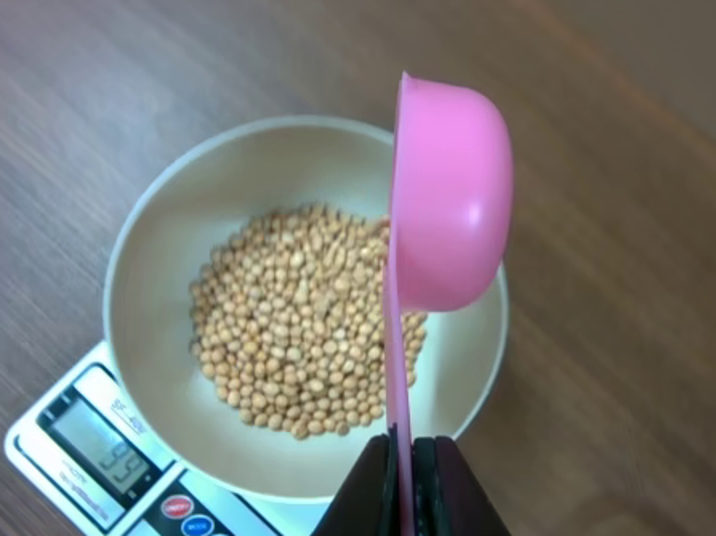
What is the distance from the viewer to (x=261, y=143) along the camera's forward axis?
25.0 cm

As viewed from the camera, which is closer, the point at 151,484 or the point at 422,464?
the point at 422,464

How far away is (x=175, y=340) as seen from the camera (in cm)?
25.3

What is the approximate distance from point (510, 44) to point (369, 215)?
223 millimetres

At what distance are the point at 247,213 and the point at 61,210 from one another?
0.130 meters

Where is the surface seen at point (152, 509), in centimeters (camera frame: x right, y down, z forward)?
(-10.2, 12.1, 27.0)

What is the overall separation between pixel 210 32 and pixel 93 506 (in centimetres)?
30.9

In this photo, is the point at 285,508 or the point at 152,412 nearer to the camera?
the point at 152,412

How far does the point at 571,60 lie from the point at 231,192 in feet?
1.009

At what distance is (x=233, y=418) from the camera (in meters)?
0.257

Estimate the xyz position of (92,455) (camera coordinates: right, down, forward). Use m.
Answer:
(-0.133, 0.095, 0.276)

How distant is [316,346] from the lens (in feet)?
0.869

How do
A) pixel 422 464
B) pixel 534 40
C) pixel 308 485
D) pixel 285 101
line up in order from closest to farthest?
pixel 422 464, pixel 308 485, pixel 285 101, pixel 534 40

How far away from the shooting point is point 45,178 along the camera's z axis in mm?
337

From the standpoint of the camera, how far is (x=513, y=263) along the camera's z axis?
0.348m

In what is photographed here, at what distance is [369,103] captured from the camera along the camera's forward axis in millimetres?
376

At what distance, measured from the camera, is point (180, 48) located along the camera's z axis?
37.5 centimetres

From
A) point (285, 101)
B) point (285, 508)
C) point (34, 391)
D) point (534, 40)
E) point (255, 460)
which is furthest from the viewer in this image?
point (534, 40)

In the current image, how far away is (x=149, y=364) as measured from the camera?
0.229 meters

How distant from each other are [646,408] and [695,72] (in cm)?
28.4

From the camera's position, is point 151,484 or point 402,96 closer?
point 402,96

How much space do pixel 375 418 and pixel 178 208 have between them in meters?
0.139

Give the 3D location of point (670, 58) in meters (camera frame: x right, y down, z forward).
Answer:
(0.259, -0.175, 0.404)
